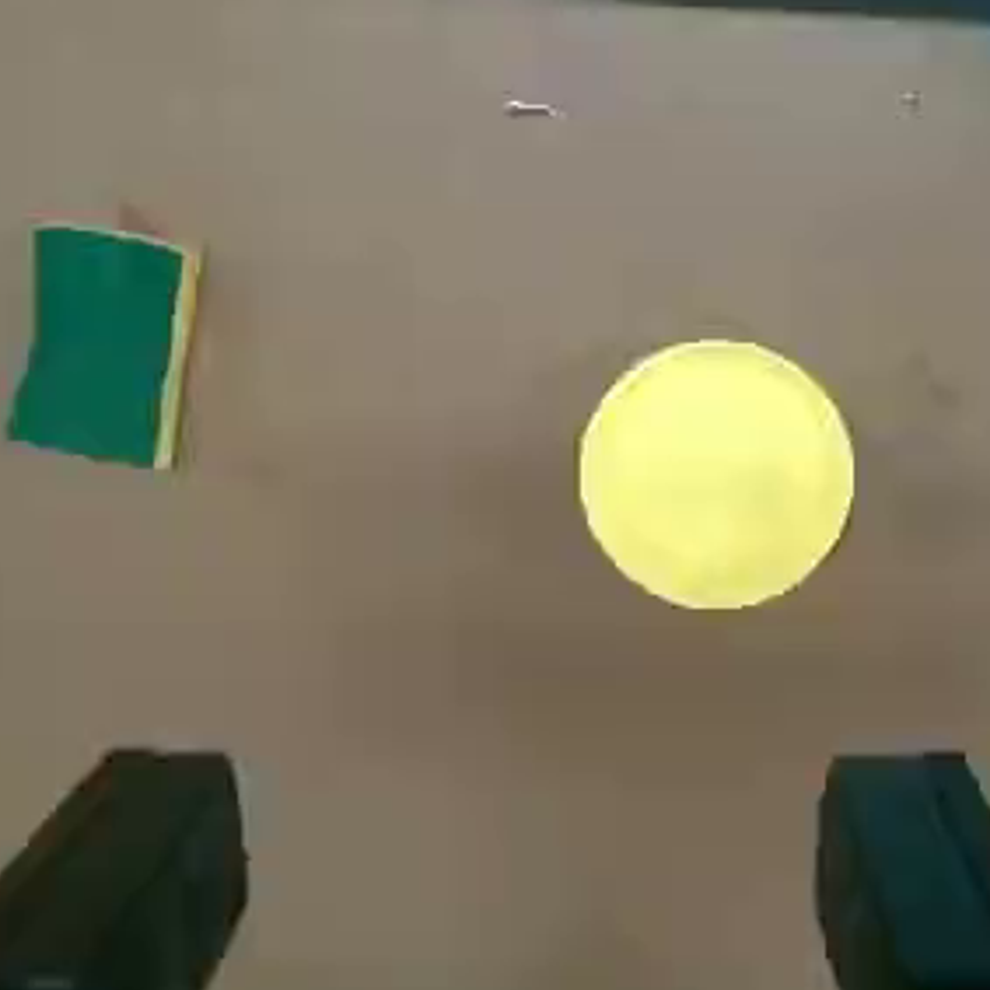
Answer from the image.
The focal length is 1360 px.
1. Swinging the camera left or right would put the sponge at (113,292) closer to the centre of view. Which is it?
left
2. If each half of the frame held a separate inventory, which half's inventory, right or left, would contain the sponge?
left
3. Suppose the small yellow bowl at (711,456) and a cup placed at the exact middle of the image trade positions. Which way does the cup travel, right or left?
right
